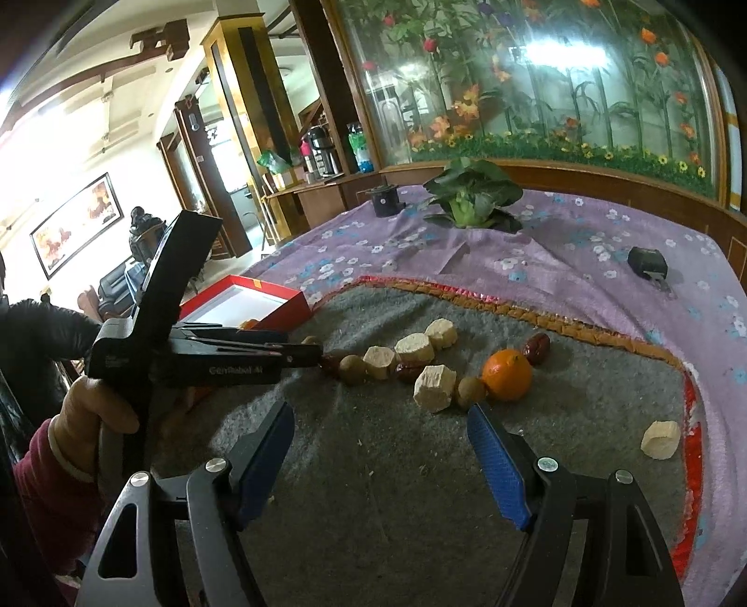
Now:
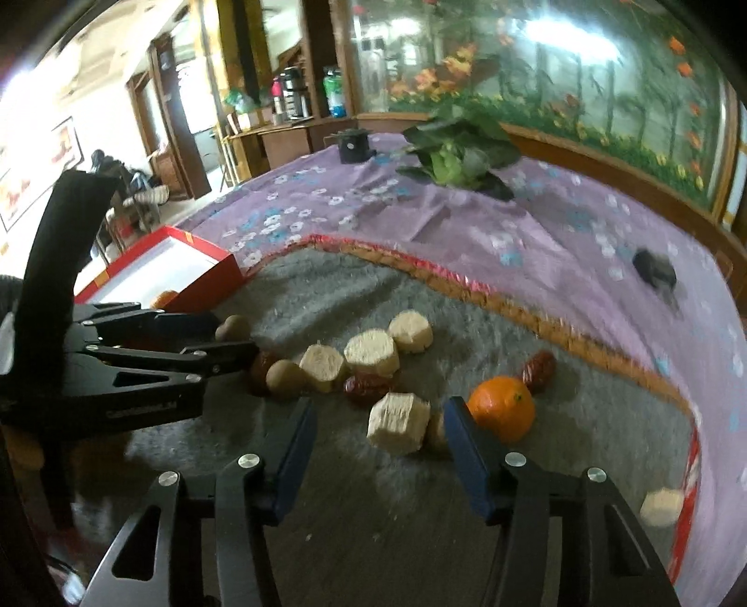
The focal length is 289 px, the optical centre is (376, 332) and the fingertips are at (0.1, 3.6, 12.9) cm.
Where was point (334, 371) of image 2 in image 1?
[388, 361]
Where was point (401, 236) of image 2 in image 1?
[431, 271]
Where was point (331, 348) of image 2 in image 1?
[385, 347]
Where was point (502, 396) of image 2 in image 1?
[504, 360]
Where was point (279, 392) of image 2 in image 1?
[347, 378]
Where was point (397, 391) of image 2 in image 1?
[432, 364]
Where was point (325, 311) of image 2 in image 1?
[378, 327]
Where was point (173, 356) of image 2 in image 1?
[258, 345]
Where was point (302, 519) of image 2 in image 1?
[366, 463]
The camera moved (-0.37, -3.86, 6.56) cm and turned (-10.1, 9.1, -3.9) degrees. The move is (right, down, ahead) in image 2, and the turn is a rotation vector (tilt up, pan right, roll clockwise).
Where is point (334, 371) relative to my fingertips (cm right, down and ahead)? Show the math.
In image 1: (388, 361)
Lens distortion: small
Corrected for the turn = (388, 361) rotated by (10.1, -9.1, 3.9) degrees = (342, 309)
Parallax in y = 309 - 371 = -62 px
Pixels from centre = 309 - 332 = -23 px
Depth = (focal length * move down - pixels from centre * move ahead) / parallax = (289 * (-3.86) - (-23) * 6.56) / (-62) = (-1115.54 - (-150.88)) / (-62) = -964.66 / (-62) = 15.6 cm
Right of the camera = (x - centre x) * depth / focal length = (334 - 376) * 15.6 / 289 = -2.3 cm
Down from the camera = (y - centre y) * depth / focal length = (371 - 332) * 15.6 / 289 = 2.1 cm
Offset = (right, down, depth) - fingertips = (-2.3, 2.1, 15.6) - (0.1, 3.6, 12.9) = (-2.4, -1.5, 2.7) cm
Between the fingers? no
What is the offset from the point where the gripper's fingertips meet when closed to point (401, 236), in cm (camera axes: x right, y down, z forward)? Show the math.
In image 1: (431, 271)
Lens distortion: too large to triangulate
Depth ~ 26.3 cm
Right of the camera ~ 2.4 cm
Down from the camera ~ -9.0 cm
Offset = (right, down, depth) - fingertips = (2.4, -9.0, 26.3) - (0.1, 3.6, 12.9) = (2.3, -12.6, 13.4) cm
Between the fingers? no
